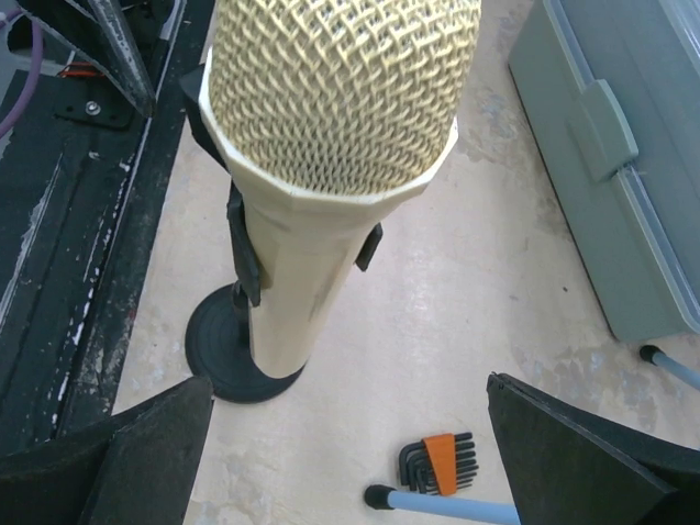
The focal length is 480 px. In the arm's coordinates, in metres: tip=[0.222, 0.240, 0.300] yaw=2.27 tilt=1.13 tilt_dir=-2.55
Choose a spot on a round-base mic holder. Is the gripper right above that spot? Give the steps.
Round-base mic holder: at (220, 359)
Spot straight below the gripper: (277, 436)
Offset right in the image ≈ -0.053 m
Offset up in the image ≈ 0.061 m
Image right, in the arm's axes = (cos(yaw), sin(yaw)) = (cos(2.27), sin(2.27)) = (-0.644, 0.765)
Image up, in the arm's axes = (-sin(yaw), cos(yaw)) = (-0.765, -0.644)
Move = offset right · image right + offset up · image up = -0.053 · (-0.644, 0.765) + 0.061 · (-0.765, -0.644) = (-0.013, -0.080) m
Goal = tip + move = (0.222, 0.240) + (-0.013, -0.080) = (0.209, 0.160) m
Length of the move = √((-0.013)² + (-0.080)²) = 0.081 m
Lined up (within 0.02 m)? 0.081 ≥ 0.02, so no
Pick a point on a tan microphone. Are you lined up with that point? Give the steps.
Tan microphone: at (333, 76)
Spot straight below the gripper: (277, 436)
Offset right in the image ≈ -0.022 m, after correcting for the viewing angle (in raw pixels, the point is right of the landing spot)
Offset up in the image ≈ 0.029 m
Image right, in the arm's axes = (cos(yaw), sin(yaw)) = (cos(2.27), sin(2.27)) = (-0.644, 0.765)
Image up, in the arm's axes = (-sin(yaw), cos(yaw)) = (-0.765, -0.644)
Move = offset right · image right + offset up · image up = -0.022 · (-0.644, 0.765) + 0.029 · (-0.765, -0.644) = (-0.008, -0.036) m
Goal = tip + move = (0.222, 0.240) + (-0.008, -0.036) = (0.214, 0.204) m
Length of the move = √((-0.008)² + (-0.036)²) = 0.037 m
Lined up (within 0.02 m)? 0.037 ≥ 0.02, so no
